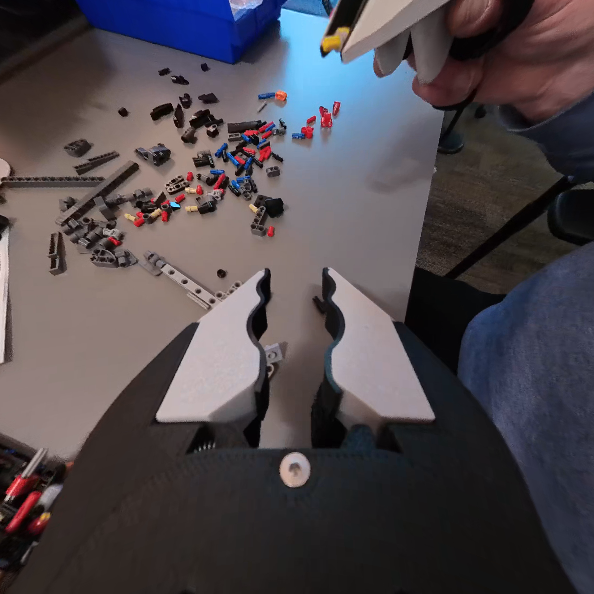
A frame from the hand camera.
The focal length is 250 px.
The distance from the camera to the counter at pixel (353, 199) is 27.9 cm.
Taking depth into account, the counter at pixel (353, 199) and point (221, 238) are 15.1 cm apart.
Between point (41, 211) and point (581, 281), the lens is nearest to point (581, 281).
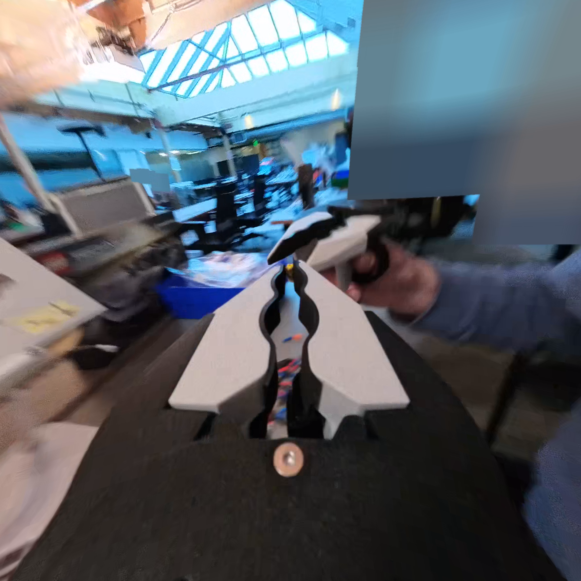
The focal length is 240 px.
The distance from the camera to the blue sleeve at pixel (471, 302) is 28.9 cm.
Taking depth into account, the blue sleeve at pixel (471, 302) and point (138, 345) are 65.2 cm apart.
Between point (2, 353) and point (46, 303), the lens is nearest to point (2, 353).
